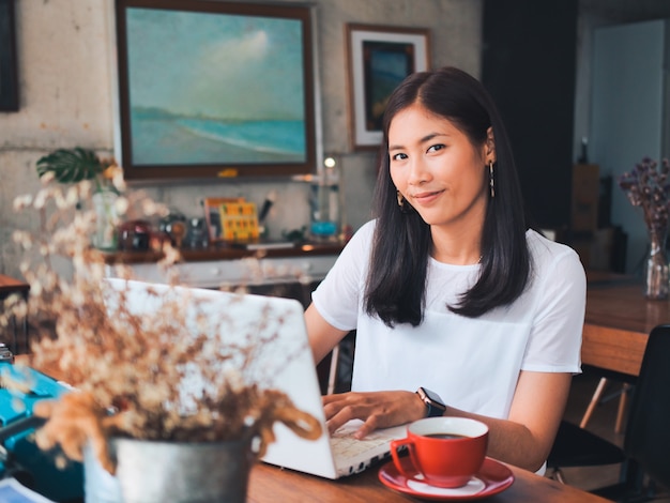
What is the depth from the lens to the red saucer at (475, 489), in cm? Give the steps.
Edges: (377, 477), (514, 479)
Actual size across the line of sight ≈ 18.3 cm
Size in pixels = √((514 - 377)² + (479 - 477)²) = 137 px
Focal length ≈ 850 px
Depth = focal length × actual size / size in pixels = 850 × 18.3 / 137 = 113.5 cm
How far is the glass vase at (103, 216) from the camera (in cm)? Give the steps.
Edges: (104, 190), (104, 250)
Actual size across the line of sight ≈ 31.5 cm
Size in pixels = 250 - 190 = 60 px
Depth = focal length × actual size / size in pixels = 850 × 31.5 / 60 = 446.2 cm
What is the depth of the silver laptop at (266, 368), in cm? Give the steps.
Edges: (144, 281), (332, 479)
Actual size across the line of sight ≈ 34.4 cm
Size in pixels = √((332 - 144)² + (479 - 281)²) = 273 px
Depth = focal length × actual size / size in pixels = 850 × 34.4 / 273 = 107.1 cm
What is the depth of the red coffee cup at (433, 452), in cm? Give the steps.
Edges: (390, 452), (486, 452)
Actual size across the line of sight ≈ 12.6 cm
Size in pixels = 486 - 390 = 96 px
Depth = focal length × actual size / size in pixels = 850 × 12.6 / 96 = 111.6 cm
